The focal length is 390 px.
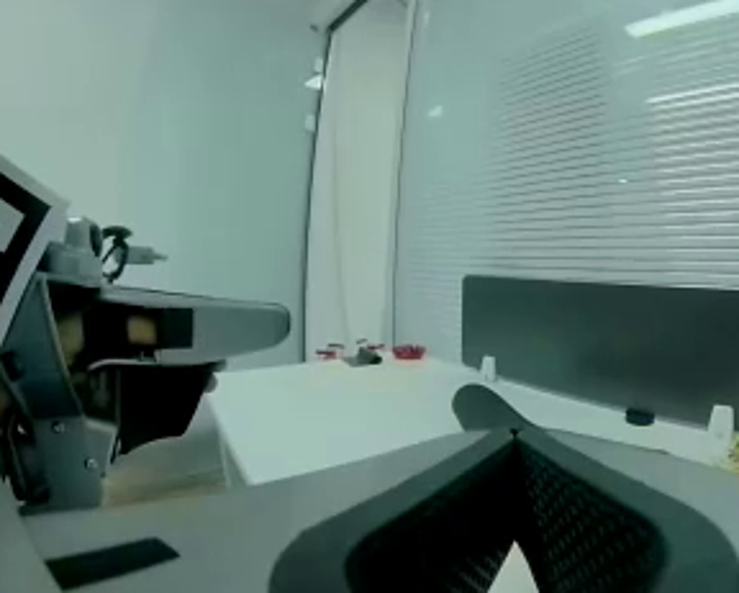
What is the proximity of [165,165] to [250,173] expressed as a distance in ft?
1.36

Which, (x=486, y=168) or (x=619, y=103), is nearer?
(x=619, y=103)

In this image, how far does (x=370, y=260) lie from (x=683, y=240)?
1311 mm

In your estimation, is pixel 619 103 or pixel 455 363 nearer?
pixel 619 103

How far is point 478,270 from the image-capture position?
99.5cm

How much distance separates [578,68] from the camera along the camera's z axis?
0.69 meters

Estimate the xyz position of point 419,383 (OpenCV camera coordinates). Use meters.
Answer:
(0.108, 0.200, 0.896)

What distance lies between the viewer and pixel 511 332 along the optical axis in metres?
0.86

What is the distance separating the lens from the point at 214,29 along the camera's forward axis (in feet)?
5.99

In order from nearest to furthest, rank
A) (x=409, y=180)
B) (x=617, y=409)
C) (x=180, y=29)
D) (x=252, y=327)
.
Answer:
(x=252, y=327)
(x=617, y=409)
(x=409, y=180)
(x=180, y=29)

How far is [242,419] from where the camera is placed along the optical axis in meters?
0.72

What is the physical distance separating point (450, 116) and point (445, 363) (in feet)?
2.40

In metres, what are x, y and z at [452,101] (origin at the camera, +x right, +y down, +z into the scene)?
(0.224, -0.594, 1.084)

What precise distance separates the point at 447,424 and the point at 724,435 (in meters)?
0.47

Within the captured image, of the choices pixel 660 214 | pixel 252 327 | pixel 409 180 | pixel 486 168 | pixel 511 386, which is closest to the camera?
pixel 252 327

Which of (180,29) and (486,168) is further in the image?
(180,29)

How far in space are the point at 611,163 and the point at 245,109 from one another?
1896 millimetres

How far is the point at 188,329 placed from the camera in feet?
0.62

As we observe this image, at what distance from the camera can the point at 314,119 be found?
2.15 m

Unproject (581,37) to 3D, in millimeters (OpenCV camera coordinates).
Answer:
(448, -606, 681)

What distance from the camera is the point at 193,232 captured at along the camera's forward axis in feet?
6.44

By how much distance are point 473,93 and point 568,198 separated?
483 millimetres

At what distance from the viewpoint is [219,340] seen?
0.664ft
